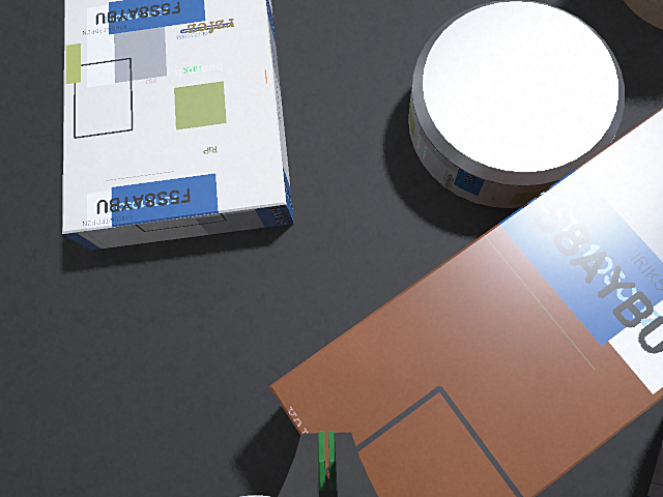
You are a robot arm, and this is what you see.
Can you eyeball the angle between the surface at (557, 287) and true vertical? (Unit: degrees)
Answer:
90
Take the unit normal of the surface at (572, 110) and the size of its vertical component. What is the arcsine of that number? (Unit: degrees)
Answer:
90
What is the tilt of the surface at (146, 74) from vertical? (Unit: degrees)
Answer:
90
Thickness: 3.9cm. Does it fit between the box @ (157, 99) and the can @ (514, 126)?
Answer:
Yes.
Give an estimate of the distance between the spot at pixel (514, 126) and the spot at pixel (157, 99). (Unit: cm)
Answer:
15.0
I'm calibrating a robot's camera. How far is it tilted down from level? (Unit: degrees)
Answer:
74
